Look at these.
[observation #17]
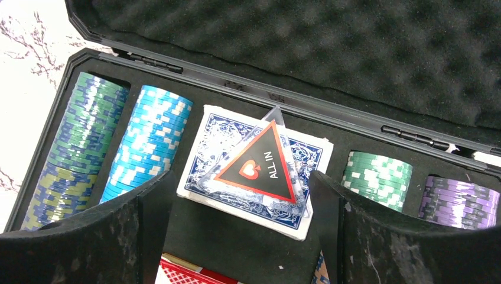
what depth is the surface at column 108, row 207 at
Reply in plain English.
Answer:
The depth of the surface at column 108, row 207 is 9.1 centimetres.
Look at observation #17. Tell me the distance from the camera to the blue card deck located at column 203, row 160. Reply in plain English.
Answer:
Measured from the camera, the blue card deck located at column 203, row 160 is 17.3 centimetres away.
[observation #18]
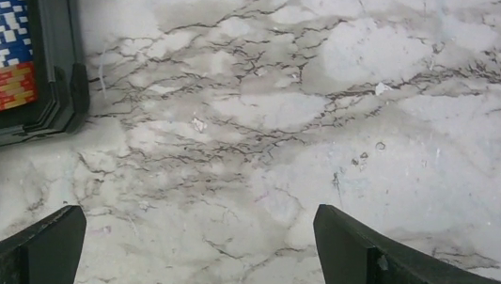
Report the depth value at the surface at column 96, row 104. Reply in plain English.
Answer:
Along the camera's viewing axis, the surface at column 96, row 104 is 29.2 centimetres out.
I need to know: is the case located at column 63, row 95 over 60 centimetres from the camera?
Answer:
No
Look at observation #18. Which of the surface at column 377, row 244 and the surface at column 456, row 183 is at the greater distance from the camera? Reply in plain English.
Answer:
Between the surface at column 377, row 244 and the surface at column 456, row 183, the more distant from the lens is the surface at column 456, row 183.
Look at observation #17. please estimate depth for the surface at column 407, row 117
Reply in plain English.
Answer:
The estimated depth of the surface at column 407, row 117 from the camera is 16.9 centimetres.
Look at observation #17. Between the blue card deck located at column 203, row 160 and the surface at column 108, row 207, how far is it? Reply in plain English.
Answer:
A string stretched from the surface at column 108, row 207 to the blue card deck located at column 203, row 160 would measure 8.5 centimetres.
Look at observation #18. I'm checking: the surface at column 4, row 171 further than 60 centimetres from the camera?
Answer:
No
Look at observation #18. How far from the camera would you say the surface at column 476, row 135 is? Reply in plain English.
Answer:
Along the camera's viewing axis, the surface at column 476, row 135 is 26.7 centimetres out.
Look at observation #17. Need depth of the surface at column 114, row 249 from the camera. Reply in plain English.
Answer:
From the lens, the surface at column 114, row 249 is about 8.4 centimetres away.
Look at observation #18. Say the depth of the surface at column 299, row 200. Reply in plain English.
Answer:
The picture puts the surface at column 299, row 200 at a depth of 27.4 centimetres.
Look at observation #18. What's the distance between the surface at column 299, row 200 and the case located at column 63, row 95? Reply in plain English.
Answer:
The real-world distance between the surface at column 299, row 200 and the case located at column 63, row 95 is approximately 16.6 centimetres.
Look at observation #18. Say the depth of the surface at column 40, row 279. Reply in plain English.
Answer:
The range from the camera to the surface at column 40, row 279 is 10.5 centimetres.
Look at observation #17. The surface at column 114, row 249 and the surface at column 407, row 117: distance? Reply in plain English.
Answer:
From the surface at column 114, row 249 to the surface at column 407, row 117 it is 17.9 centimetres.
